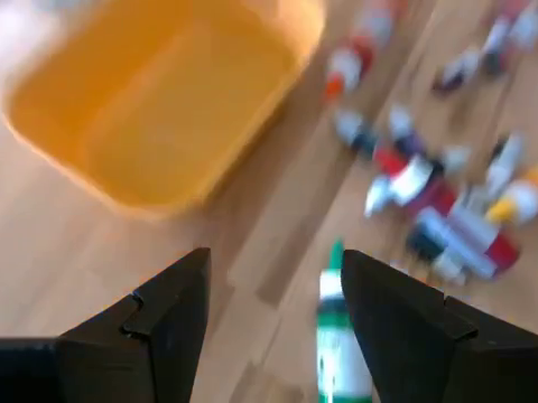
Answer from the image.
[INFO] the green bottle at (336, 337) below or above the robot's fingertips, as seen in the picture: below
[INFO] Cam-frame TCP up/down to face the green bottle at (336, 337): down
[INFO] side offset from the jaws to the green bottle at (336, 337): right 5 centimetres
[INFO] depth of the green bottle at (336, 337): 24 centimetres
